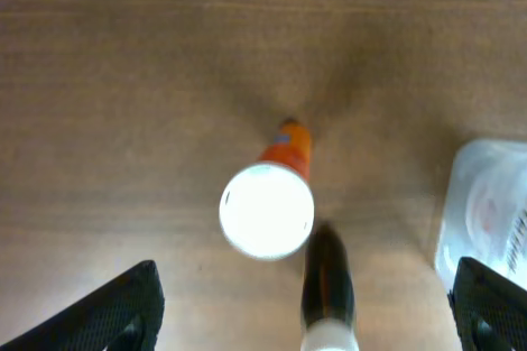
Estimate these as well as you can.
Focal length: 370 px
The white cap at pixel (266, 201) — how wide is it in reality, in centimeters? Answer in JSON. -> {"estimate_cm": 3.4}
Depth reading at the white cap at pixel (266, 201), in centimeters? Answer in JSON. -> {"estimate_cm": 13.1}
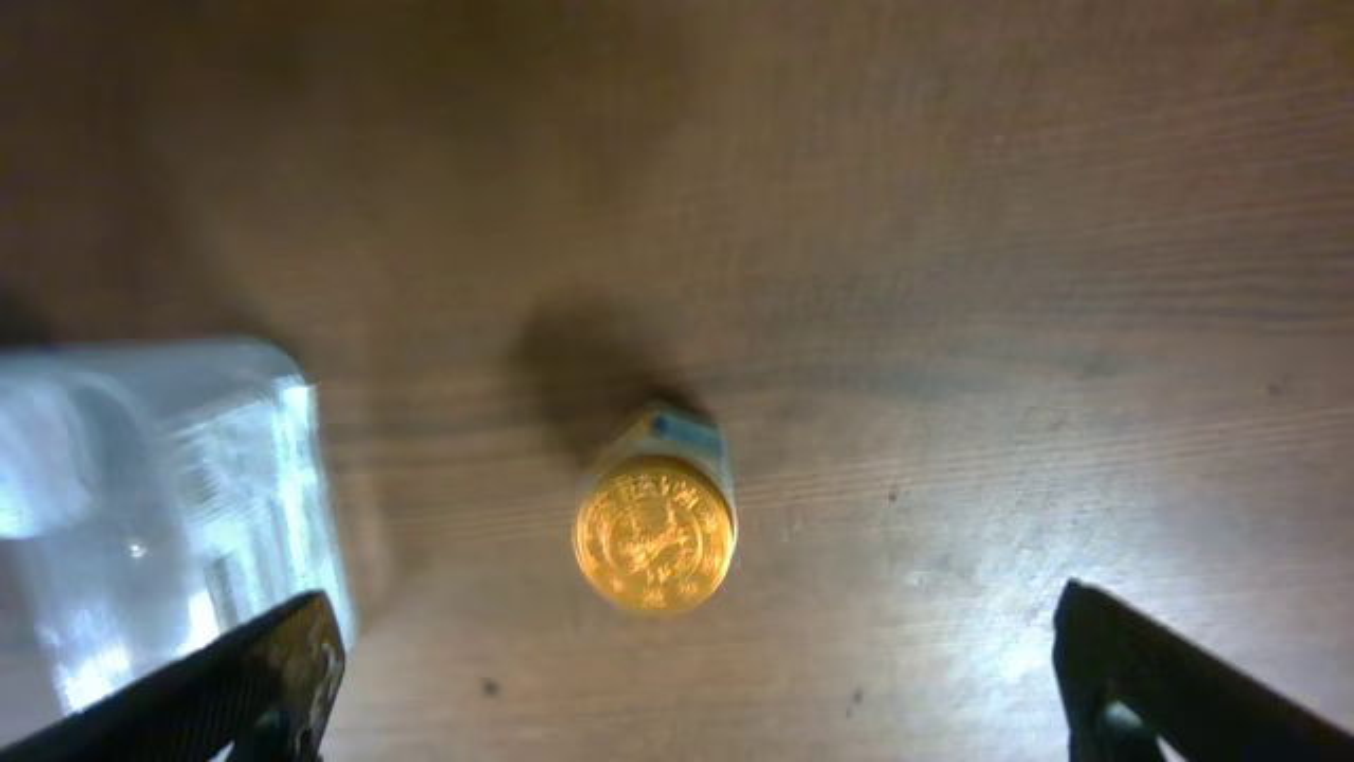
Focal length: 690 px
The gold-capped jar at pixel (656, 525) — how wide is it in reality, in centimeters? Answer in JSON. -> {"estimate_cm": 3.7}
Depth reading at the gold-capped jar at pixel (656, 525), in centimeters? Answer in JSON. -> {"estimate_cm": 16.4}
